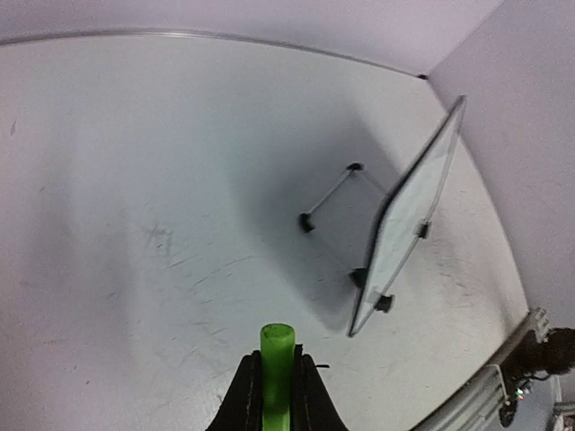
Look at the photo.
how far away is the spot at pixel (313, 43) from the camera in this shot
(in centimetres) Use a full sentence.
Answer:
The photo places the spot at pixel (313, 43) at a depth of 61.0 cm.
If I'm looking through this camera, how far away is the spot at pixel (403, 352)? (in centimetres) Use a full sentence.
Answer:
The distance from the camera to the spot at pixel (403, 352) is 37.8 cm.
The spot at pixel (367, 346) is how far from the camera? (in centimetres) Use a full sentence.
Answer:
In this image, the depth of the spot at pixel (367, 346) is roughly 35.9 cm.
